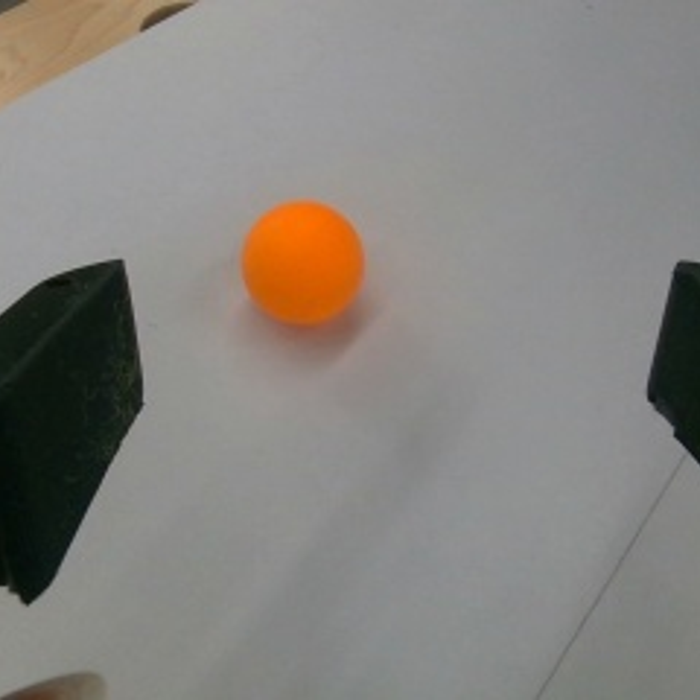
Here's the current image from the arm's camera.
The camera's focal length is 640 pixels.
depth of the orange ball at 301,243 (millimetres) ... 190
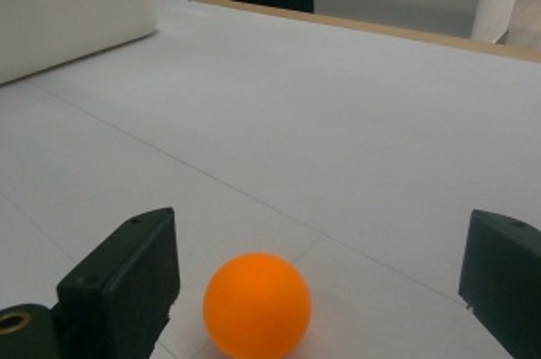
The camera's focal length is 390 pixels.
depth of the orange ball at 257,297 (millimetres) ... 131
